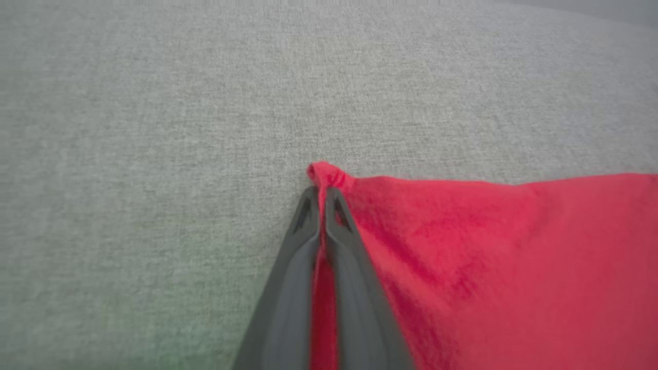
The surface at 393,243 and the surface at 211,190: distance? (Unit: cm) Answer in JSON. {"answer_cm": 7.4}
I need to know which of the surface at 457,153 and the surface at 270,229 is farther from the camera. Answer in JSON. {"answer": "surface at 457,153"}
For this image, determine the depth of the surface at 149,273. (Unit: cm) Answer in JSON. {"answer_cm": 8.7}
What distance separates the surface at 205,195 from the camera? (Unit: cm) Answer in JSON. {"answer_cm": 9.9}
More than 22cm between the camera and the surface at 211,190? Answer in JSON. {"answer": false}
Find the distance between the surface at 393,243 and the camera. (Unit: cm) Answer in JSON. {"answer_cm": 9.7}
please estimate depth for the surface at 596,337
(Unit: cm) Answer in JSON. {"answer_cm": 9.1}
